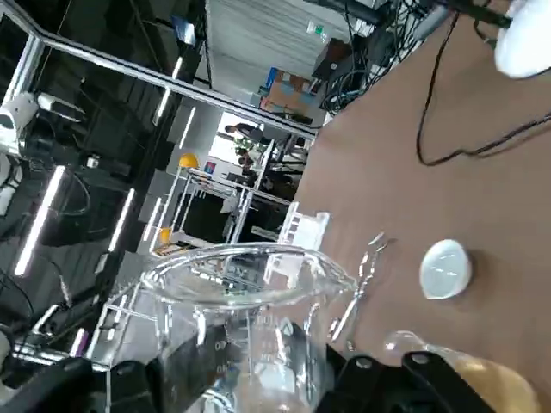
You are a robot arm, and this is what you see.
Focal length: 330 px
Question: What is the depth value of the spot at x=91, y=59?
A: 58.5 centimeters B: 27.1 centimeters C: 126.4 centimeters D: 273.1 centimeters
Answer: C

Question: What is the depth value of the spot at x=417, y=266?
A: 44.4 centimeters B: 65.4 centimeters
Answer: A

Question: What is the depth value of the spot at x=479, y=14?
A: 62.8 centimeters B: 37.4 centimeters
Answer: B

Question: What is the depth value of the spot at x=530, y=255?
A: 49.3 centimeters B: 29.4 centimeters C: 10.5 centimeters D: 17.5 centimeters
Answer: B

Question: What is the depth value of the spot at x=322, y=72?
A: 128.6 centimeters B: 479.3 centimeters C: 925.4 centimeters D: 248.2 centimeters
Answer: A

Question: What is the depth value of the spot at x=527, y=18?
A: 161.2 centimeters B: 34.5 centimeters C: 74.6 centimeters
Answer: B

